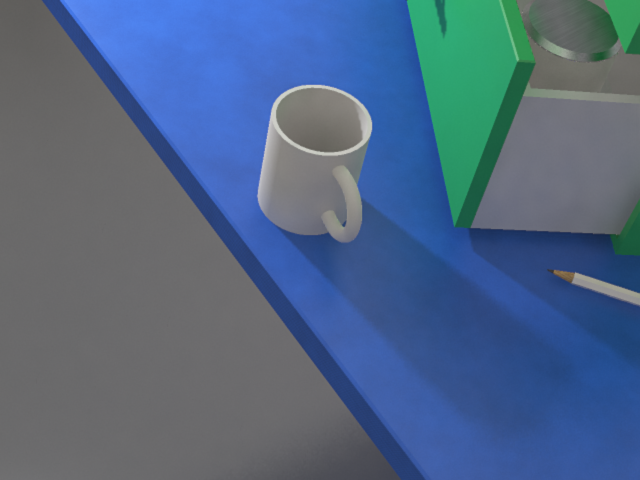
point (140, 450) further from lens than point (540, 25)
Options: No | Yes
Answer:
Yes
Estimate the distance between the camera and the mug at (311, 176).
Options: 38 centimeters | 73 centimeters | 263 centimeters | 138 centimeters
Answer:
73 centimeters
Would you say point (340, 221) sits under 110 centimeters away from the camera?
Options: Yes | No
Answer:
Yes
point (470, 176) further than 32 centimeters from cam
Options: No | Yes
Answer:
Yes
Straight-line distance, the mug at (311, 176) to point (470, 176)?
Options: 6 centimeters | 20 centimeters | 11 centimeters | 3 centimeters
Answer:
11 centimeters
Can you measure point (338, 375) to point (579, 326)?
Options: 9 centimeters | 18 centimeters
Answer:
18 centimeters
